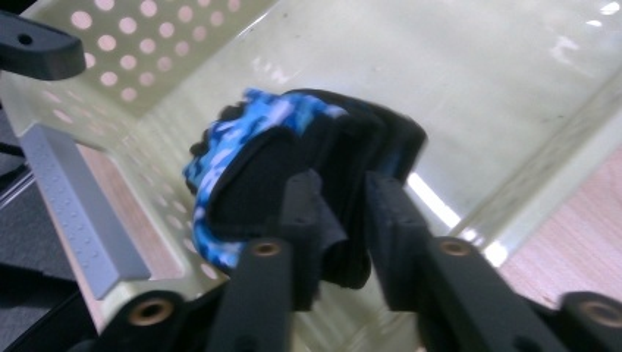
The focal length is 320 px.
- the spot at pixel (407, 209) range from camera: 7.6 cm
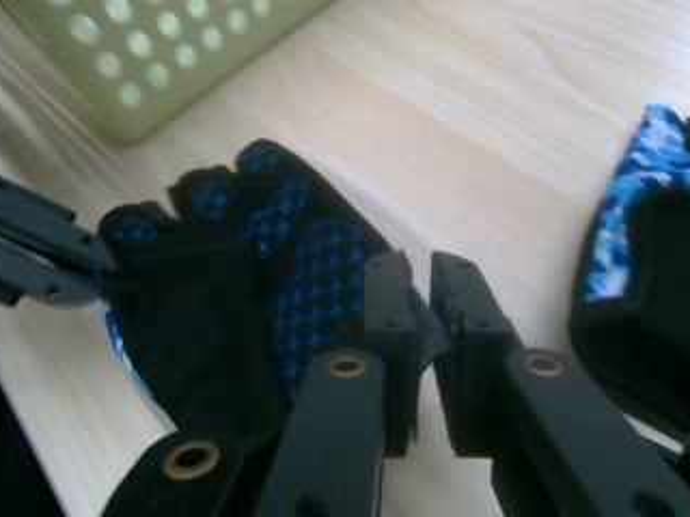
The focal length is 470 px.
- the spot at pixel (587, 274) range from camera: 12.8 cm
